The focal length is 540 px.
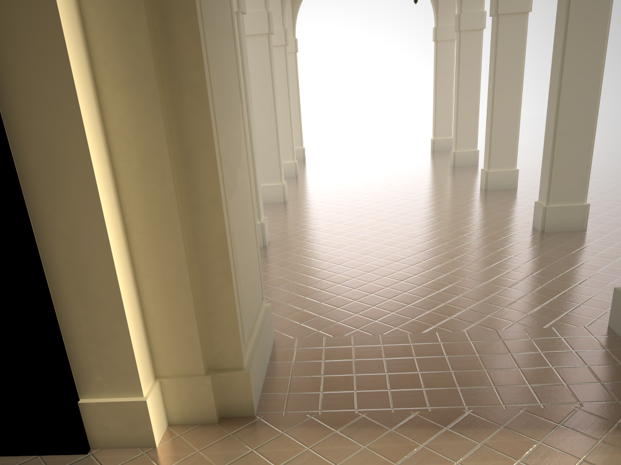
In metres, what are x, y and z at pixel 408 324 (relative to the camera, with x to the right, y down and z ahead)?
(1.08, 1.01, 5.95)

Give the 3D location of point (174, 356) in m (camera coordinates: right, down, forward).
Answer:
(-1.08, 0.97, 4.20)

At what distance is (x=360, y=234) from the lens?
9843mm

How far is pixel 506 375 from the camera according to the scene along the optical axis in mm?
4742

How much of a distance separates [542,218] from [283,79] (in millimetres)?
9376

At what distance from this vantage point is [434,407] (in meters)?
4.32

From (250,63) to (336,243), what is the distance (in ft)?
17.1

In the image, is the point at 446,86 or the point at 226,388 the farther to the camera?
the point at 446,86

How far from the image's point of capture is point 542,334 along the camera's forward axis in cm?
549

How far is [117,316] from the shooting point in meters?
3.81

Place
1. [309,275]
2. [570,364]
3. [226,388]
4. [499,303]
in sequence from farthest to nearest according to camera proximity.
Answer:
[309,275] > [499,303] > [570,364] > [226,388]

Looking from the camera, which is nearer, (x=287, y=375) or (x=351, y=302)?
(x=287, y=375)

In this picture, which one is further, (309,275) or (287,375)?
(309,275)

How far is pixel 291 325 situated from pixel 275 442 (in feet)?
7.27

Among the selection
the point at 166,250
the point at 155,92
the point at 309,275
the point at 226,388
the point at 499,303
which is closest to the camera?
the point at 155,92

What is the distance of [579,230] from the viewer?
359 inches

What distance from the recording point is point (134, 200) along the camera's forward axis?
391 centimetres

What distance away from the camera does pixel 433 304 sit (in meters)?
6.46

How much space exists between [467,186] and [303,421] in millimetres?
10322

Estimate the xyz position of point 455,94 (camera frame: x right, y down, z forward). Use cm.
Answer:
(412, -385, 1627)

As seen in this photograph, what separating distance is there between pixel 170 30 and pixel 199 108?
489mm

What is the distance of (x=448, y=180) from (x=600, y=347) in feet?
31.4

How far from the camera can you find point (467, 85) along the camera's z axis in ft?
52.6
